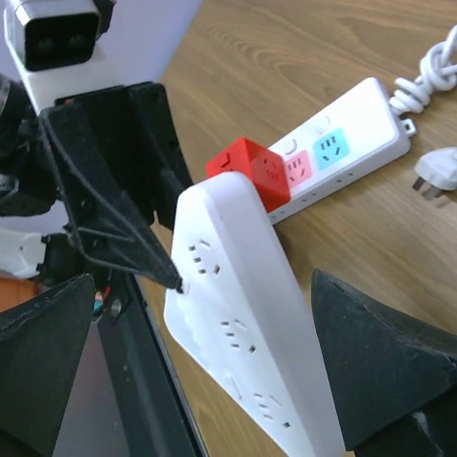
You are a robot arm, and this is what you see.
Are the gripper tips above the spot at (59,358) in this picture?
Yep.

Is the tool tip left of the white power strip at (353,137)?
yep

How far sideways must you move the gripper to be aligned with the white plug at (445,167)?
About 18.1 cm right.

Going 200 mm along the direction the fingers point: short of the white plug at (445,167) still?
nope

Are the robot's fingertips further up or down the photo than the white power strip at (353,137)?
In the photo, the robot's fingertips appear further down.

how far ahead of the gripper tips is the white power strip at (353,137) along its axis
About 20.7 cm along the axis.

